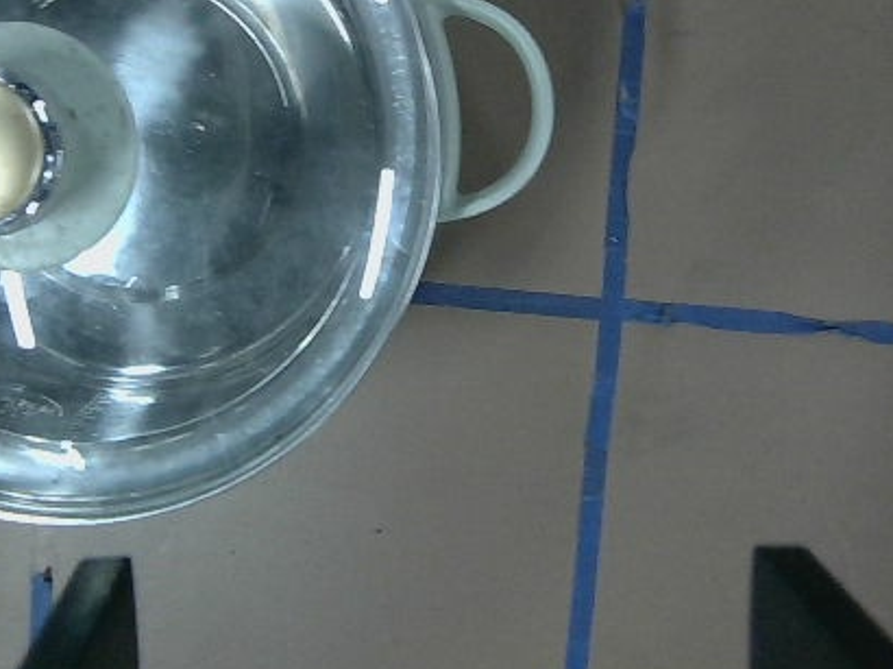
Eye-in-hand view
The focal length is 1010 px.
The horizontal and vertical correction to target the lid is 9.0 cm left and 6.1 cm up.
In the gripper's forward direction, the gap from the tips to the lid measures 10.4 cm.
